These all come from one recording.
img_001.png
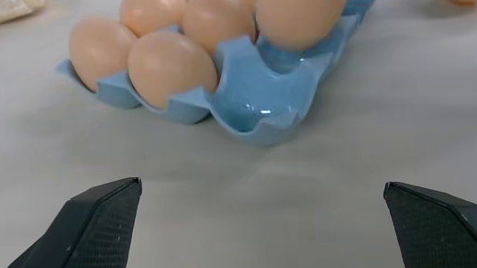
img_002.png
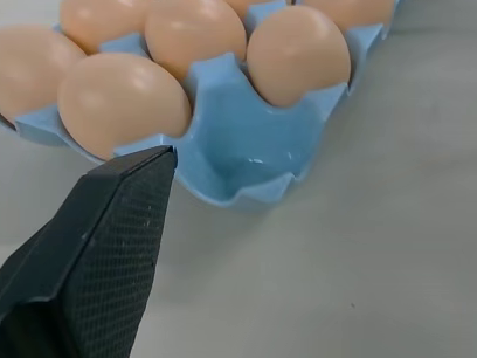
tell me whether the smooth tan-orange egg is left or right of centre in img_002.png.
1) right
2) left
2) left
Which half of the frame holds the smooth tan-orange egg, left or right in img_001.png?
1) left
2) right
1) left
